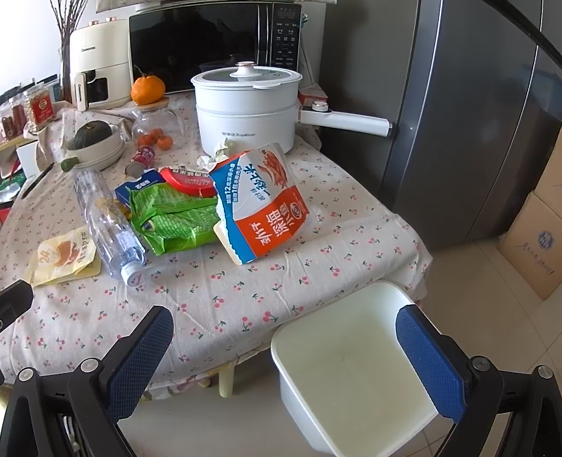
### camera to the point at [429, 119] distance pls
The depth is 459 millimeters.

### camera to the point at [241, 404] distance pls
The depth is 465 millimeters.

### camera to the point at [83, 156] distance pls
The depth is 477 millimeters.

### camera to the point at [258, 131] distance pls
The depth is 494 millimeters.

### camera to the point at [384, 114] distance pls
The depth is 572 millimeters.

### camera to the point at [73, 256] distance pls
The depth is 320 millimeters.

